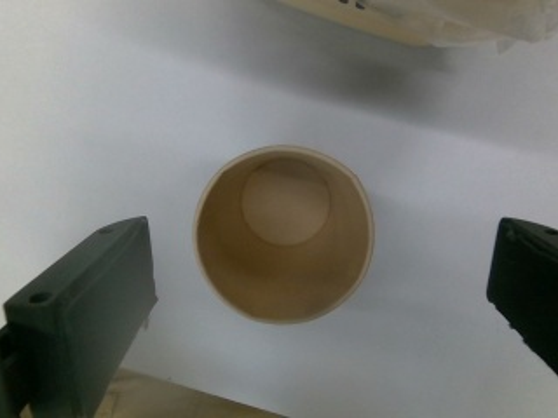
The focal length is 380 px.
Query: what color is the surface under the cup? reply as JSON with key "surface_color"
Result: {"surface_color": "white"}
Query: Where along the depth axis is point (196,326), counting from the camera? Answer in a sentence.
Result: Its depth is about 250 mm.
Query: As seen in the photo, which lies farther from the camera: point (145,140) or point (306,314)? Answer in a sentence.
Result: Point (145,140) is further.
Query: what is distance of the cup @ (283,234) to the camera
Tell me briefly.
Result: 232 mm, roughly.
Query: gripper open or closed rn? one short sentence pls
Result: The gripper is open.
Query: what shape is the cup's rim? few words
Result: round, roughly circular
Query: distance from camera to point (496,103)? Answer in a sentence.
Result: The camera is 214 mm from point (496,103).
